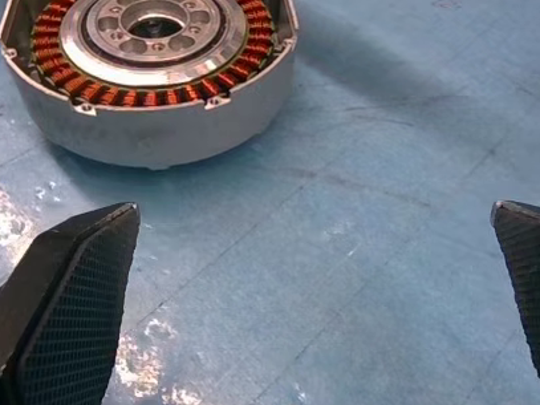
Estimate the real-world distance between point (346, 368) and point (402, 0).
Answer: 17.6 centimetres
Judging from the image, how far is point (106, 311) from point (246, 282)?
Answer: 7.2 centimetres
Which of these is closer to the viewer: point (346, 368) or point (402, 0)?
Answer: point (346, 368)
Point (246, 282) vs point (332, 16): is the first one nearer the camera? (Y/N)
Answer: Y
